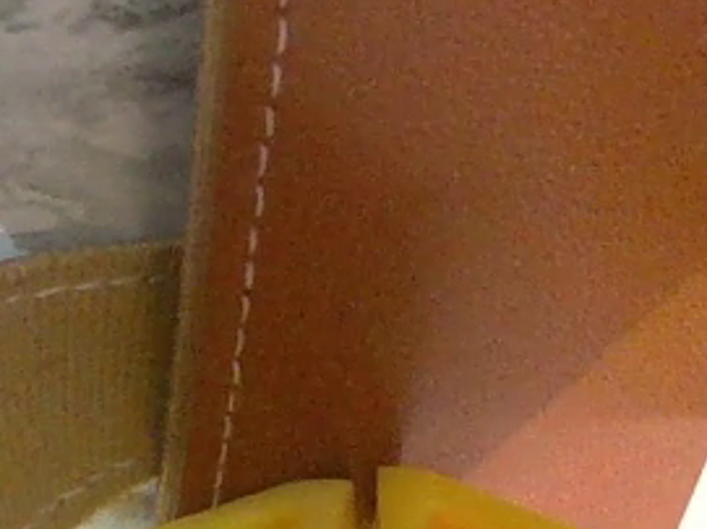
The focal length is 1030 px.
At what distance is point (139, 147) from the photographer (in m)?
0.07

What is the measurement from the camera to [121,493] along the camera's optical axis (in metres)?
0.08

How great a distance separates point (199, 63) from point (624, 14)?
0.03 meters

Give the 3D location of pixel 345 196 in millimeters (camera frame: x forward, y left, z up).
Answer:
(72, 1, 5)

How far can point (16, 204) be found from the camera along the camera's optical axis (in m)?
0.07

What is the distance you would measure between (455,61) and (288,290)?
2.0cm

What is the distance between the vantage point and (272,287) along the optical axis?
0.07m

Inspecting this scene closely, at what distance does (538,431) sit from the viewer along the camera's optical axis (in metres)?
0.09

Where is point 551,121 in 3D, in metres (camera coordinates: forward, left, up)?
(0.075, -0.015, 0.011)

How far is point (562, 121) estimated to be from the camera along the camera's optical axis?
75 mm

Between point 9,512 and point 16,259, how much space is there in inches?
0.66

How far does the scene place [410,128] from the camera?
0.07m

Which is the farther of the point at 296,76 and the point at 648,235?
the point at 648,235

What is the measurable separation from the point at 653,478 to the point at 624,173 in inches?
1.57

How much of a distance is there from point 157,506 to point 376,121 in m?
0.04

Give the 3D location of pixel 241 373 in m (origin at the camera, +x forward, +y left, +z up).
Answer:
(0.076, 0.008, -0.008)

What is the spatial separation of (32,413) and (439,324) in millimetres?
31

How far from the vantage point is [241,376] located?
7.6 centimetres

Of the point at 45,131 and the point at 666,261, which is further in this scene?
the point at 666,261

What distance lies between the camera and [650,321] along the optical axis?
92 mm

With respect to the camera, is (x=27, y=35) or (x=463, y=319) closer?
(x=27, y=35)
